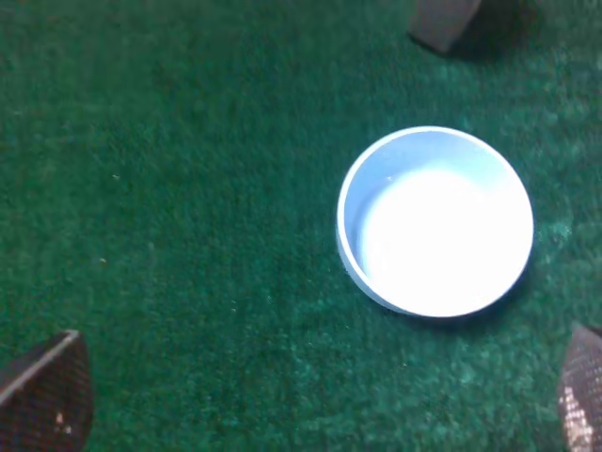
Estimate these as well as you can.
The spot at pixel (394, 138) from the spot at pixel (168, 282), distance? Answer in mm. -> 171 mm.
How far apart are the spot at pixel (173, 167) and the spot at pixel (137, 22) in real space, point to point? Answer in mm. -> 125 mm.
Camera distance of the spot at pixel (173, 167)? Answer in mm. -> 399 mm.
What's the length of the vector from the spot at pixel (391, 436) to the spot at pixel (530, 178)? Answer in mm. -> 203 mm.
